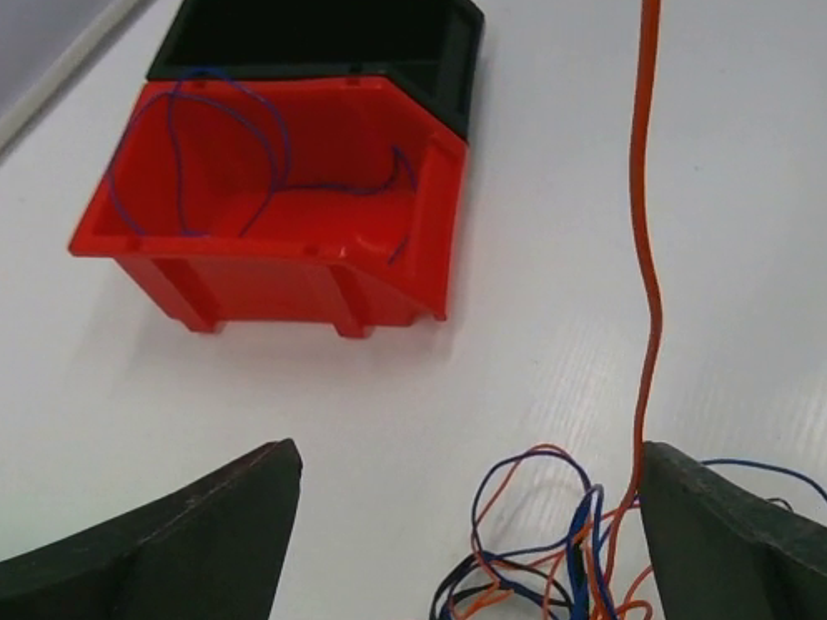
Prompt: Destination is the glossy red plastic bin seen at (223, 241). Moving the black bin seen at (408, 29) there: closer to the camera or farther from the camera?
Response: Closer.

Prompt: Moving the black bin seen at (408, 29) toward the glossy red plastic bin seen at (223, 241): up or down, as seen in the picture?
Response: Down.

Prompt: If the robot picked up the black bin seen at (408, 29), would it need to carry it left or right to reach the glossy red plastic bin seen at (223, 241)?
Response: Left.

